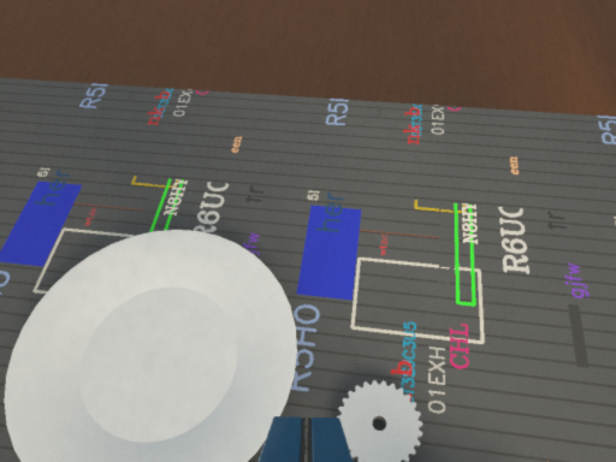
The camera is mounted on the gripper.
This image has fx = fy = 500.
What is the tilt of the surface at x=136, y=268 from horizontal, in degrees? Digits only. 19
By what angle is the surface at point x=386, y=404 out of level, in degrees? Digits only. 0
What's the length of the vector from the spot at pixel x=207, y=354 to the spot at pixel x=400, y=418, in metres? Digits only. 0.12
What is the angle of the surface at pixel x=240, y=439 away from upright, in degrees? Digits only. 72
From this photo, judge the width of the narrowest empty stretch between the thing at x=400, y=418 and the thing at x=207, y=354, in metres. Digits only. 0.03
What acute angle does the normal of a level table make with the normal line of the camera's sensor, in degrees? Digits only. 33
